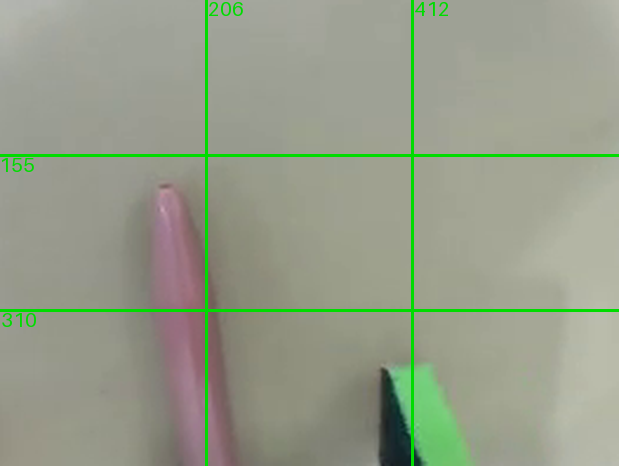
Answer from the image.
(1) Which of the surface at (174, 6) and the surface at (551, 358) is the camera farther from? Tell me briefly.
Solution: Probably the surface at (551, 358).
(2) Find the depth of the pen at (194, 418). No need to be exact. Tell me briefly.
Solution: 15 cm or so.
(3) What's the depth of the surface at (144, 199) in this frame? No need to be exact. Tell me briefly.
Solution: Close to 13 cm.
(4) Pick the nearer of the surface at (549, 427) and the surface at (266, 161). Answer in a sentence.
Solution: The closer one is the surface at (266, 161).
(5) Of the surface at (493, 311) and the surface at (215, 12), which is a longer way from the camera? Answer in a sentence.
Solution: That's the surface at (493, 311).
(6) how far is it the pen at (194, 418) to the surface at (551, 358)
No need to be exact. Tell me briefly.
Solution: Straight line: 7 cm.
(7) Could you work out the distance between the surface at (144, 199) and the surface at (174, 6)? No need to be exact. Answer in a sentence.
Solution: I'd say 3 cm.
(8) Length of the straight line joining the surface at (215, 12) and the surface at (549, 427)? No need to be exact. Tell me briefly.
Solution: Roughly 11 cm.
